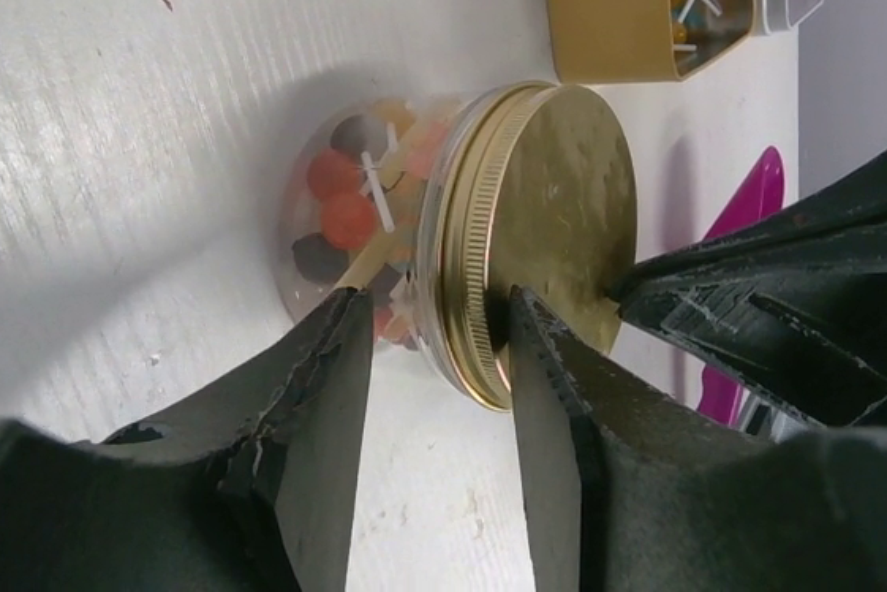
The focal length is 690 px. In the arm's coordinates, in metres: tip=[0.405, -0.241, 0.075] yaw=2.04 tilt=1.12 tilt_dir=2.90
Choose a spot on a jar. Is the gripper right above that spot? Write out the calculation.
Jar: pixel (460, 195)
Spot straight below the gripper: (425, 300)
Gap right in the picture ≈ -0.002 m
Gap up in the picture ≈ 0.023 m
Picture right, in the arm's axes = (cos(yaw), sin(yaw)) = (cos(2.04), sin(2.04)) = (-0.452, 0.892)
Picture up, in the arm's axes = (-sin(yaw), cos(yaw)) = (-0.892, -0.452)
Move = gap right × picture right + gap up × picture up = -0.002 × (-0.452, 0.892) + 0.023 × (-0.892, -0.452) = (-0.020, -0.012) m
Target = tip + move = (0.405, -0.241) + (-0.020, -0.012) = (0.385, -0.253) m
Length of the move = √((-0.020)² + (-0.012)²) = 0.023 m
Lined up (within 0.02 m)? 0.023 ≥ 0.02, so no
